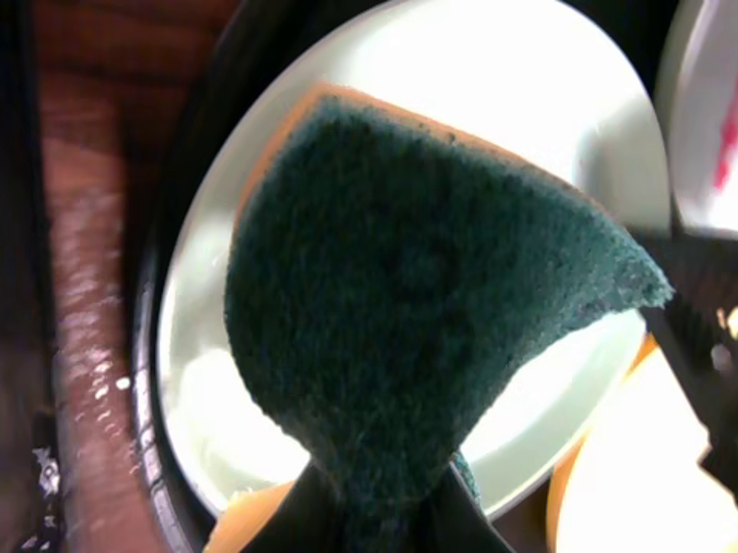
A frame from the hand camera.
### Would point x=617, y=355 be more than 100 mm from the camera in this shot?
yes

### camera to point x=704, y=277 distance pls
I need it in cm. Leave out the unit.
16.0

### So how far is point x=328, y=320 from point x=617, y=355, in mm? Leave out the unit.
183

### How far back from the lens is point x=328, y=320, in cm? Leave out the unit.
7.3

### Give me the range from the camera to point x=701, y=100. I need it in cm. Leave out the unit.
19.0

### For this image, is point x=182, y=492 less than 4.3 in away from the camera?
no

